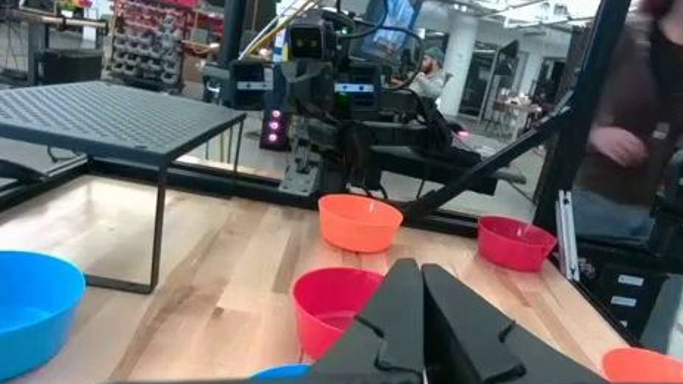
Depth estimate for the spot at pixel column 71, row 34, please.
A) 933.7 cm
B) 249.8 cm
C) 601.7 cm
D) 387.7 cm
D
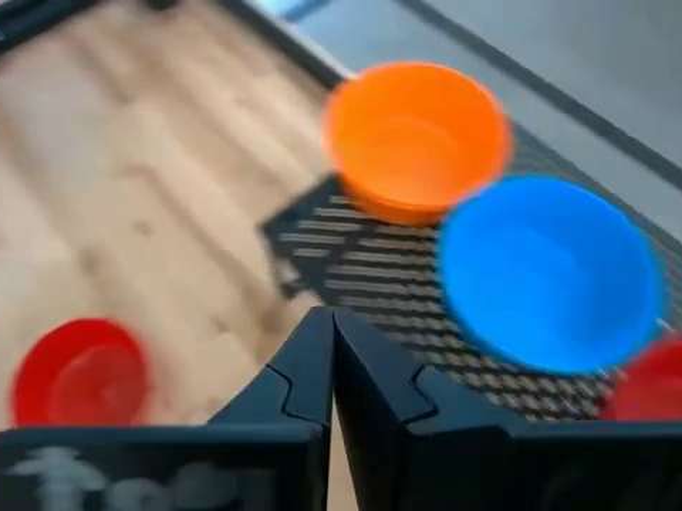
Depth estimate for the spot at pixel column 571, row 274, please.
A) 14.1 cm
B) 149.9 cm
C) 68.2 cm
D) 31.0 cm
D
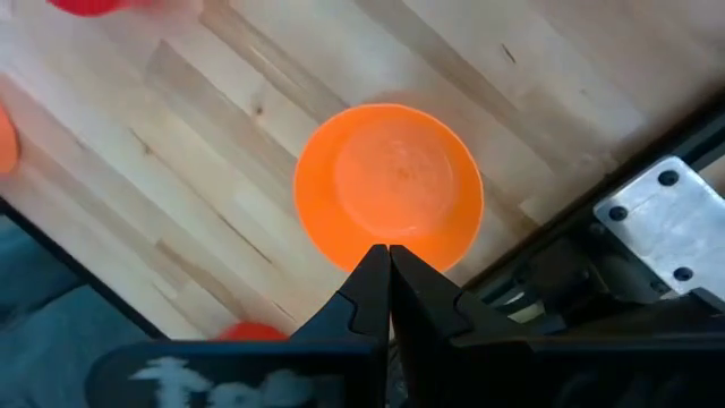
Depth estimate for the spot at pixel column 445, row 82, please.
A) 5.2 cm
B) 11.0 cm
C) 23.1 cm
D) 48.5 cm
C
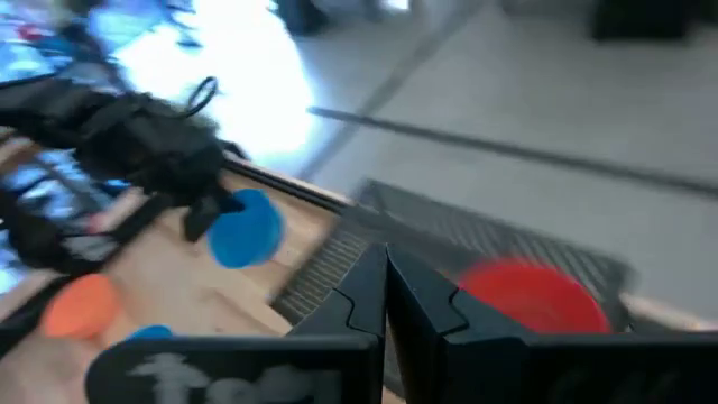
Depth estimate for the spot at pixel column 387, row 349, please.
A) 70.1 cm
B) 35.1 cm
B
